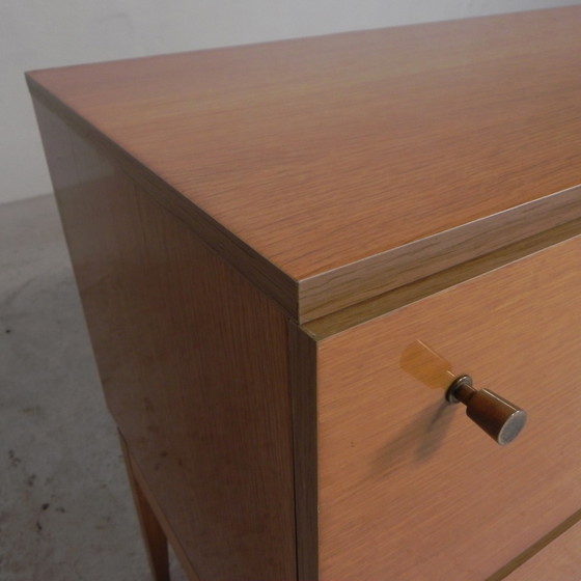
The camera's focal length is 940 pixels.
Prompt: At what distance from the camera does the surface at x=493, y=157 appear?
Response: 357 mm

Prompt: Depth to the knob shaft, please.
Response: 317 mm

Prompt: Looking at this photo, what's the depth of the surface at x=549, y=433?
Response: 416 mm

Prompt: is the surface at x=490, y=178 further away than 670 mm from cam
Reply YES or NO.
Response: NO

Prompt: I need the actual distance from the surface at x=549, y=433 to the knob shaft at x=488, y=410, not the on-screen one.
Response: 112 mm

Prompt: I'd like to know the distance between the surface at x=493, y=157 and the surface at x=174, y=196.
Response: 121 mm

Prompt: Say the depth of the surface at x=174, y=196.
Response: 345 mm

